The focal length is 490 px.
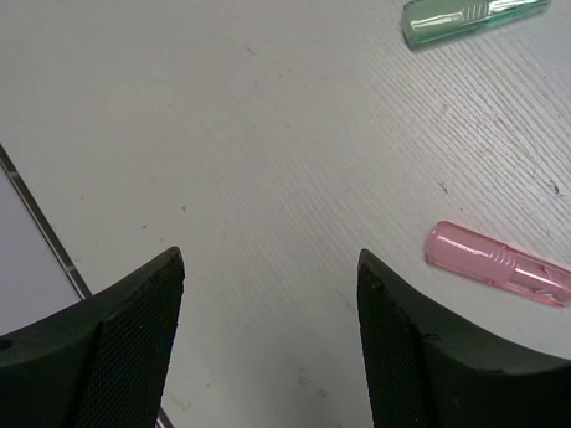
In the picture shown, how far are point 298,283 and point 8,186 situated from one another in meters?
0.257

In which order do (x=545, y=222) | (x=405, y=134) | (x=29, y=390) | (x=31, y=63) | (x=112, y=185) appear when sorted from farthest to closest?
(x=31, y=63)
(x=112, y=185)
(x=405, y=134)
(x=545, y=222)
(x=29, y=390)

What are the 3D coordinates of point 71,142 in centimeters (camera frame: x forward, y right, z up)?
(38.1, -16.8, 5.7)

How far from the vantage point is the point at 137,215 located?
361 mm

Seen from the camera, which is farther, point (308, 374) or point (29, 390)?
point (308, 374)

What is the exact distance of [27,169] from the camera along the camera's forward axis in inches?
15.51

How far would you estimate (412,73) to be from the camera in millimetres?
302

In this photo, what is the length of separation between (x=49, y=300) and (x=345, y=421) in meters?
0.242

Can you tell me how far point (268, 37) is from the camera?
0.333m

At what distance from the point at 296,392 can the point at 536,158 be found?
20.8cm

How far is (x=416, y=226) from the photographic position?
0.981 feet

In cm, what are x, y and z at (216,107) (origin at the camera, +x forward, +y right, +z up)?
(34.3, -4.9, 7.6)

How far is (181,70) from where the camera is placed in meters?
0.353

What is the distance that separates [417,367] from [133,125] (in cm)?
32.8

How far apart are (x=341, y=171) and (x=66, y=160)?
0.221m

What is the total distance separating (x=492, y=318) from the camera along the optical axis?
28.4 centimetres

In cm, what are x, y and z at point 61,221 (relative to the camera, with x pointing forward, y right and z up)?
(38.2, -17.6, -0.6)

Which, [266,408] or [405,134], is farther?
[266,408]

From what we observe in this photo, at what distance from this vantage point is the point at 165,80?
357 mm

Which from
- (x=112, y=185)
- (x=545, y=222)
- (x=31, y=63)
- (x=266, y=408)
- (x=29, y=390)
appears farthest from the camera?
(x=31, y=63)

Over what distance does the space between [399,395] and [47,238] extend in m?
0.362

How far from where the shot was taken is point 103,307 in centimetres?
9.8
